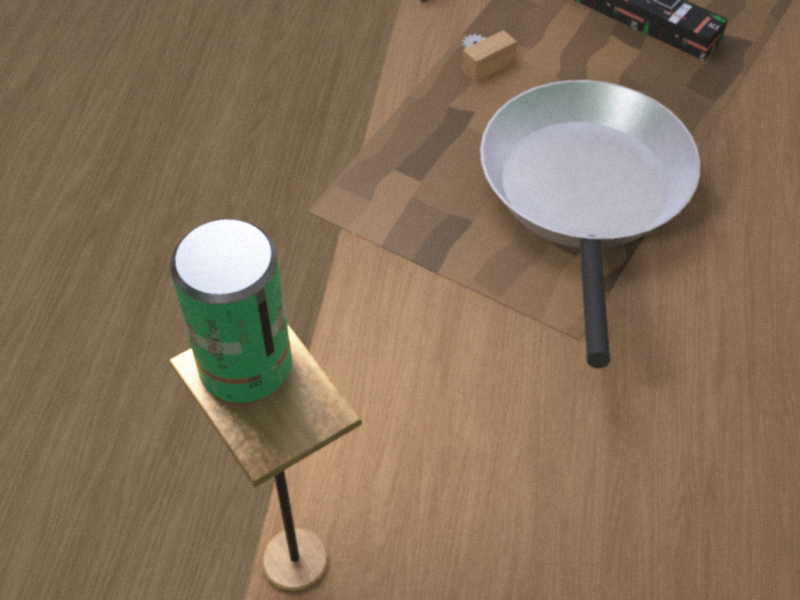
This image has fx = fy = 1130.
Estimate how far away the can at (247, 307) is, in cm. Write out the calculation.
Real size ≈ 6.4 cm
Edge pixels: (184, 323), (283, 299)
Size in the image = √((283 − 184)² + (323 − 299)²) = 102 px
Depth = focal length × real size ÷ size in the image = 1130 × 6.4 ÷ 102 = 70.9 cm
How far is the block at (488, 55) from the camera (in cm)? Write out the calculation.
Real size ≈ 7.3 cm
Edge pixels: (462, 69), (516, 42)
Size in the image = √((516 − 462)² + (69 − 42)²) = 60 px
Depth = focal length × real size ÷ size in the image = 1130 × 7.3 ÷ 60 = 137.5 cm
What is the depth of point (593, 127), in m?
1.328
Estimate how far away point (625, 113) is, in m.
1.316
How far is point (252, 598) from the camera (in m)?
0.991
